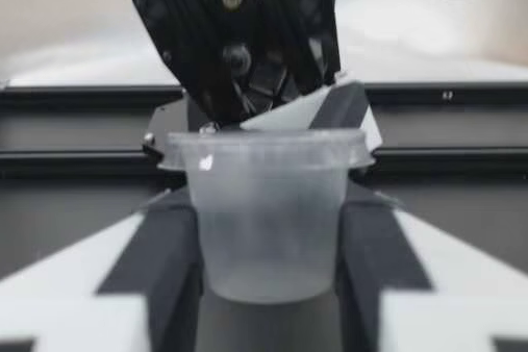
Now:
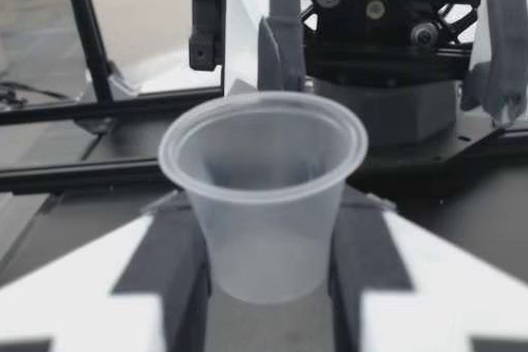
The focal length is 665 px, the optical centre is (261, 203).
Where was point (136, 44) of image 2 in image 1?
[9, 36]
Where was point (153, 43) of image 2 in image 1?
[28, 36]
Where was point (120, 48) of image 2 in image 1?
out of view
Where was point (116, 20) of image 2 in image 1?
out of view
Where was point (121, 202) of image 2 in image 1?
out of view
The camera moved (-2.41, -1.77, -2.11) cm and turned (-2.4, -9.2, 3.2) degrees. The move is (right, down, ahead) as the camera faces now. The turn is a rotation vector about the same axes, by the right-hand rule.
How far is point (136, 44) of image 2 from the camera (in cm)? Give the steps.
In image 1: (9, 36)
Lens distortion: small
Without the rotation = (9, 36) rotated by (2.4, 9.2, -3.2) degrees = (114, 26)
Parallax in x = 114 - 136 = -22 px
Pixels from centre = 114 - 261 = -147 px
Depth = (focal length · move right - pixels from centre · move ahead) / parallax = (665 · (-2.41) - (-147) · (-2.11)) / (-22) = (-1602.65 - 310.17) / (-22) = -1912.82 / (-22) = 86.9 cm
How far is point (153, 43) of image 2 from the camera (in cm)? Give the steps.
In image 1: (28, 36)
Lens distortion: small
Without the rotation = (28, 36) rotated by (2.4, 9.2, -3.2) degrees = (131, 24)
Parallax in x = 131 - 153 = -22 px
Pixels from centre = 131 - 261 = -130 px
Depth = (focal length · move right - pixels from centre · move ahead) / parallax = (665 · (-2.41) - (-130) · (-2.11)) / (-22) = (-1602.65 - 274.3) / (-22) = -1876.95 / (-22) = 85.3 cm
